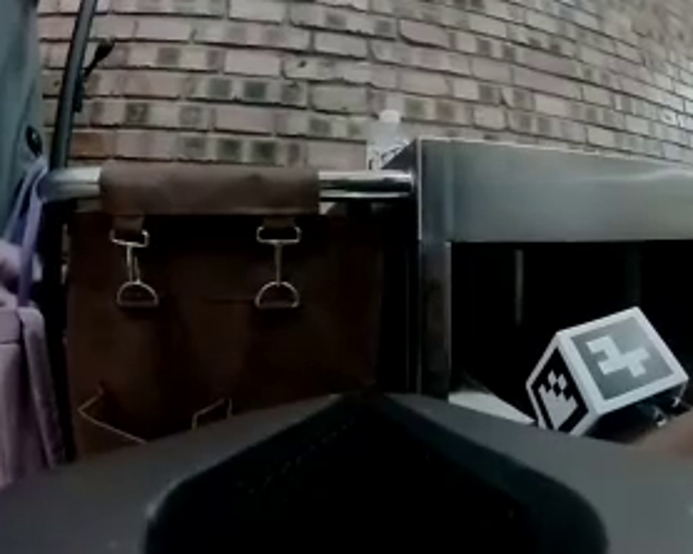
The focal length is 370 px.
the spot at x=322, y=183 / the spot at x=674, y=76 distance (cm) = 143
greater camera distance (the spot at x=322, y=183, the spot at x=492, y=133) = spot at x=492, y=133
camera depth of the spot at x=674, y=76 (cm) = 90
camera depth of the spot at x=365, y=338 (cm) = 30
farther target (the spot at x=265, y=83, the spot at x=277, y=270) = spot at x=265, y=83
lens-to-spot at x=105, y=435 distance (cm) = 24
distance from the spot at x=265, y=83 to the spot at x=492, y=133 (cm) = 50
